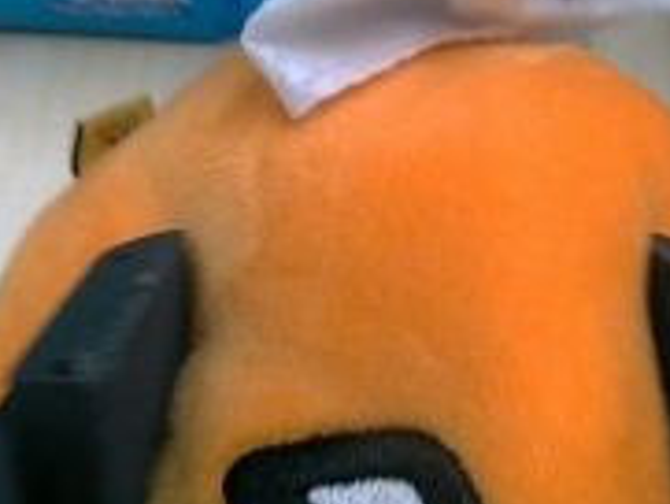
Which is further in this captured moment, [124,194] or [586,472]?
[124,194]

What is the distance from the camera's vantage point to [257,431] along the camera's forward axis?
8.3cm

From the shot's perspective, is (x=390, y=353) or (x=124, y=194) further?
(x=124, y=194)

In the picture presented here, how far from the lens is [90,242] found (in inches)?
3.92

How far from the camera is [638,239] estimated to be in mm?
93

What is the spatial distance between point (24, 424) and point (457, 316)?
4.2cm

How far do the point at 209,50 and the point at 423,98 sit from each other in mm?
148

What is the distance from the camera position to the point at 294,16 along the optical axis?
0.280ft

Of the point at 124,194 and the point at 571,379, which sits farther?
the point at 124,194

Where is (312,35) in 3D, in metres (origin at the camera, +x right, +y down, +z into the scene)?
(-0.002, -0.024, 0.087)

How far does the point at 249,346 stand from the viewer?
0.087 meters

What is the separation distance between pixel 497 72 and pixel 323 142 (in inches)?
0.86

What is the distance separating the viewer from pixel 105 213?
0.102 metres

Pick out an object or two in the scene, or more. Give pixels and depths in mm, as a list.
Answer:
- orange plush [442,350]: 81 mm

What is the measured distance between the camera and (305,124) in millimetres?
93

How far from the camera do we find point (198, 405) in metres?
0.086

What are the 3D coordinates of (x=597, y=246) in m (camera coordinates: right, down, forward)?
(0.029, -0.001, 0.089)
